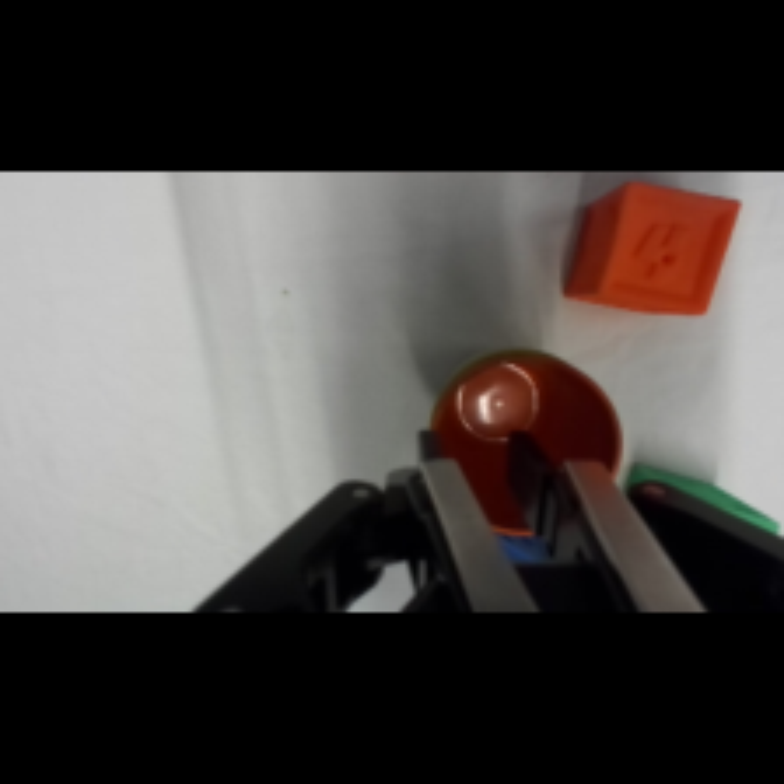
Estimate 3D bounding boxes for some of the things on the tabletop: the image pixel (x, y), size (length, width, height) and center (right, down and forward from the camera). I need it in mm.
- orange block: [638, 246]; [58, 57, 50]; [132, -72, 230] mm

